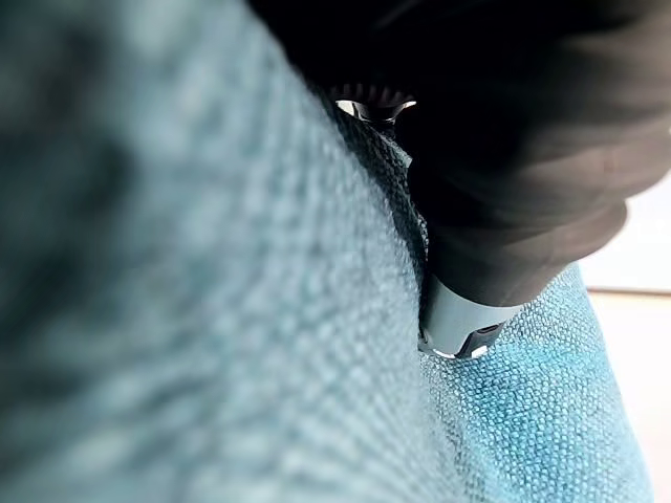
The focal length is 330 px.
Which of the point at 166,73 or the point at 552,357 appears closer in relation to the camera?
the point at 166,73

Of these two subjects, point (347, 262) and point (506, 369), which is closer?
point (347, 262)

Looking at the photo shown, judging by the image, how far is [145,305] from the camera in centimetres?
4.1

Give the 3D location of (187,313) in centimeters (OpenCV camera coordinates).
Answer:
(-2.0, 0.5, 4.2)

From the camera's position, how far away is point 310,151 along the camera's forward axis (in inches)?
2.08

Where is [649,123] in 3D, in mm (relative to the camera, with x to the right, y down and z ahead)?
(45, -22, 48)

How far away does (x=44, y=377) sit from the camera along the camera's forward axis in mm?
40

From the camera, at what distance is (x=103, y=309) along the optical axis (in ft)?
0.13

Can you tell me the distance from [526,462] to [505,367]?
25 millimetres

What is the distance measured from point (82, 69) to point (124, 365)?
0.03 m

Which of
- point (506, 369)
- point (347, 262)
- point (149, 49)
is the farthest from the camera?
point (506, 369)

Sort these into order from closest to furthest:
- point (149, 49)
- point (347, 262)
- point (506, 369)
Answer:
point (149, 49), point (347, 262), point (506, 369)

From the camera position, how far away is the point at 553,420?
9.3cm

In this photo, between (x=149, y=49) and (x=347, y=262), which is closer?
(x=149, y=49)

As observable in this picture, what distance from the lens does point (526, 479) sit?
0.09 m

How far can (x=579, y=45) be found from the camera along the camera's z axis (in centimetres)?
4.2

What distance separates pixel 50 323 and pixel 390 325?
5.6 cm

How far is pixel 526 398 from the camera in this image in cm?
9.5

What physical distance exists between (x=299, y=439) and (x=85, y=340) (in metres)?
0.03

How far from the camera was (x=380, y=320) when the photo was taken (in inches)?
2.65

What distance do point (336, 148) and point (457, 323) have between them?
4.9 cm

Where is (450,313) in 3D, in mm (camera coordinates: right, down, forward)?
(25, 10, 76)

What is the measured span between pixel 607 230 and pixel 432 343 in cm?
4.5
